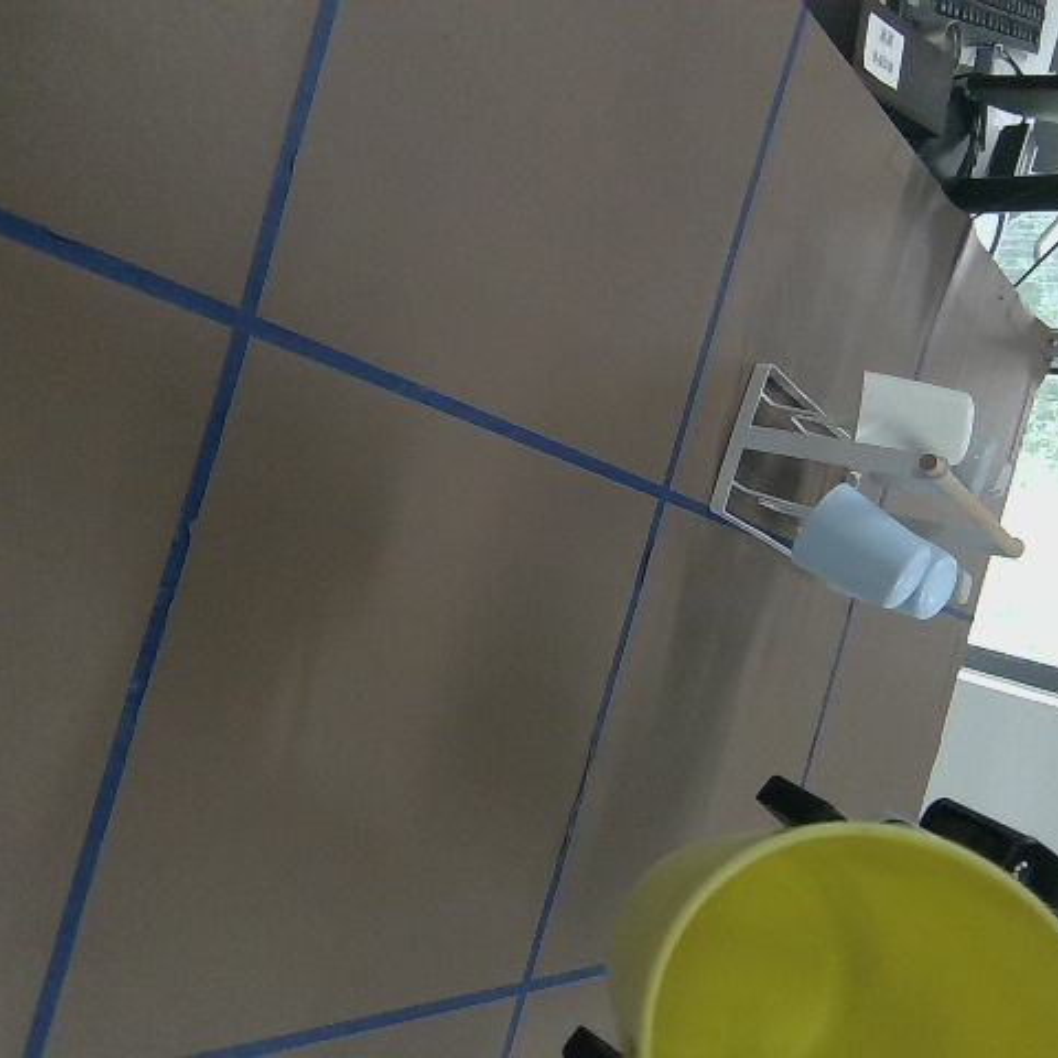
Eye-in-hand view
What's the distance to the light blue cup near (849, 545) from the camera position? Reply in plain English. The light blue cup near (849, 545) has a depth from the camera of 780 millimeters.
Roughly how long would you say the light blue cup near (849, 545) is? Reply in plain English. The actual length of the light blue cup near (849, 545) is close to 101 millimeters.
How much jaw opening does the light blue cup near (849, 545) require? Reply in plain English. In reality, the light blue cup near (849, 545) is 69 millimeters wide.
